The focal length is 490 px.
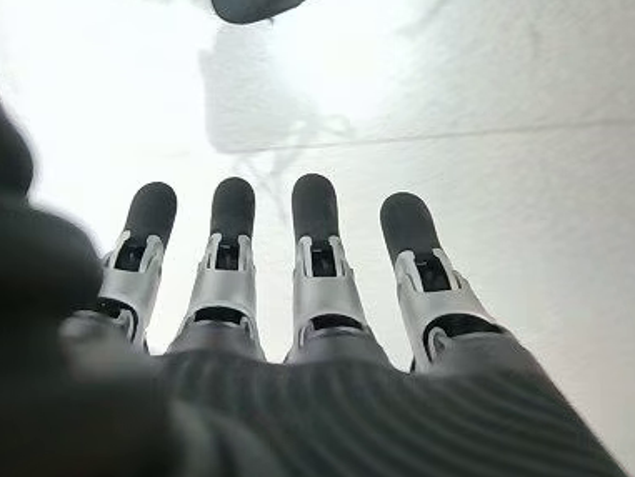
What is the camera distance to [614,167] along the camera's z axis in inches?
23.01

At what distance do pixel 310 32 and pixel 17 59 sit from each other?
1.077ft

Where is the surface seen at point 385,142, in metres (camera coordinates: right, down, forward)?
(0.074, -0.107, 0.561)

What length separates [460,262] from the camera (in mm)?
634

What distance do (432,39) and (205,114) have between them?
0.248 m

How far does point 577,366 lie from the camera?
0.704 metres

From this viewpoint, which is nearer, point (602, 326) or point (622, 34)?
point (622, 34)

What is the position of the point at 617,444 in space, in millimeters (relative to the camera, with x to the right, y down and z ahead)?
(394, 273, 766)

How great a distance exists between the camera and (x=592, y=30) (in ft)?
1.700

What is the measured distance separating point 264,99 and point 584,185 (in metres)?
0.359

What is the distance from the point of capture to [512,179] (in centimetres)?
58.6

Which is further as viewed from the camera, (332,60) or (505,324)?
(505,324)

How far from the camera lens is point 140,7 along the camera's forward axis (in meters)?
0.483

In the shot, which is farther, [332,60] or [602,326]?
[602,326]

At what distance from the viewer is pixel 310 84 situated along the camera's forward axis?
52.8 cm

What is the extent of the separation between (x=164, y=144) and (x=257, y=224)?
14.8 centimetres

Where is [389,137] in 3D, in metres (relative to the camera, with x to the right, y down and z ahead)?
(0.077, -0.112, 0.559)

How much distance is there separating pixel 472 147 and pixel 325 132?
0.157 meters

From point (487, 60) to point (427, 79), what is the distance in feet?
0.192

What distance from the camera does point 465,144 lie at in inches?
22.31

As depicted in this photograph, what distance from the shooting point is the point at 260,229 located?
1.978ft
